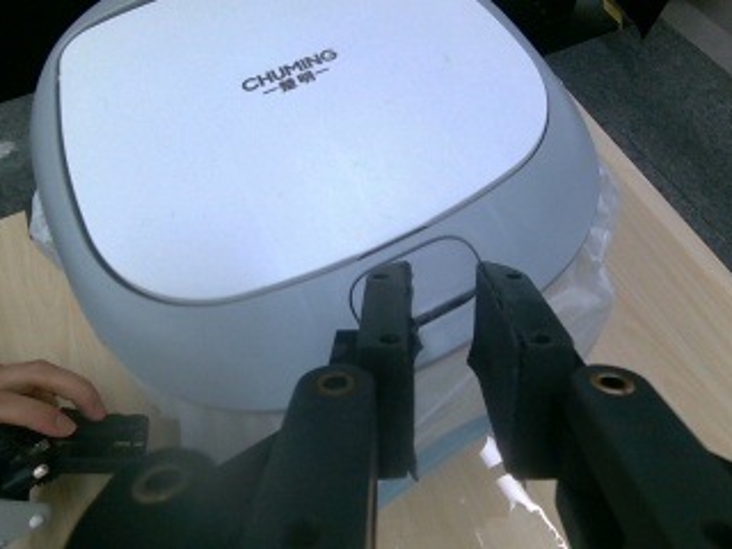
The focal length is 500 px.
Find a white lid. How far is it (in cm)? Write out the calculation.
Position in the image: (250, 177)
Opposite edges: (65, 150), (531, 150)
Span in pixels = 531 − 65 = 466 px
Real span ≈ 16.1 cm
Depth = focal length × real span / span in pixels = 500 × 16.1 / 466 = 17.3 cm
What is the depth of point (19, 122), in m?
1.391
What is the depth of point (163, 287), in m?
0.146
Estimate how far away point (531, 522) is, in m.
0.342
